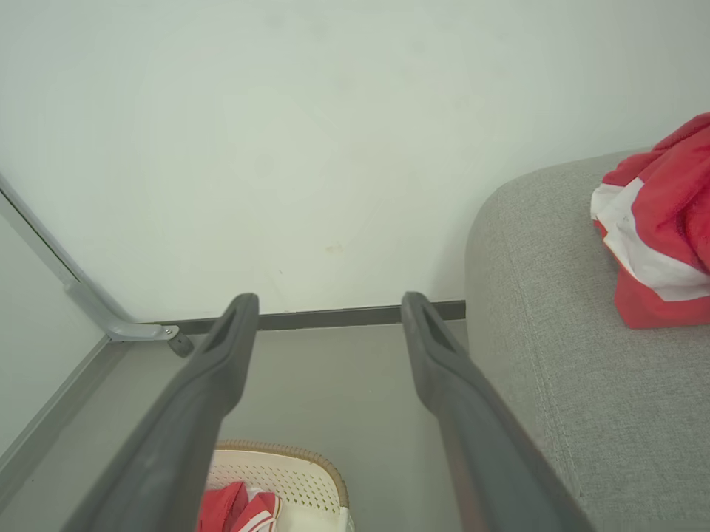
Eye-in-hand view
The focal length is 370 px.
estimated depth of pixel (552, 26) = 41.2 cm
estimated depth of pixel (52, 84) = 54.9 cm
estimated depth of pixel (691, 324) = 21.6 cm
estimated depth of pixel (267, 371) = 73.3 cm
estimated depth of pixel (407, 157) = 53.1 cm
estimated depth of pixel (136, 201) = 66.3 cm
